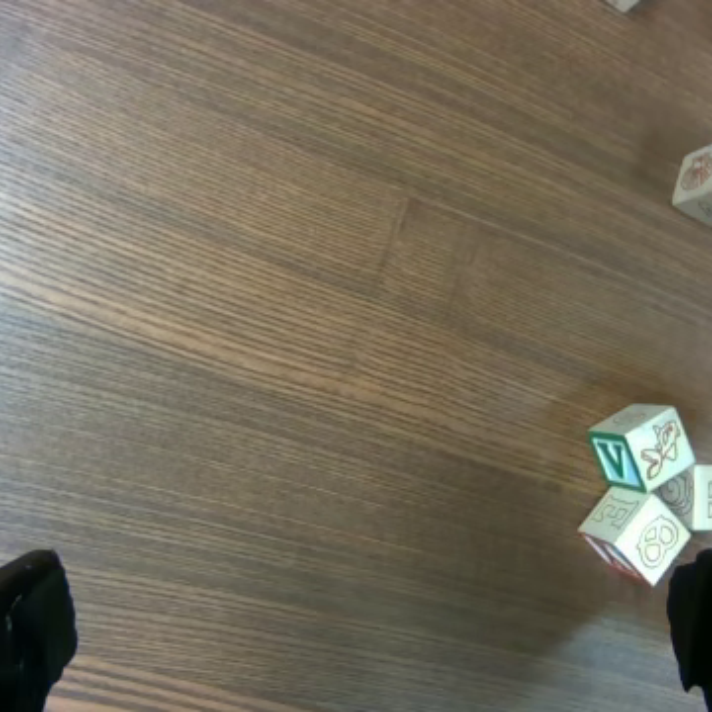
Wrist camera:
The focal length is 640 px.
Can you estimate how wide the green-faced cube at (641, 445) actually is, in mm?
40 mm
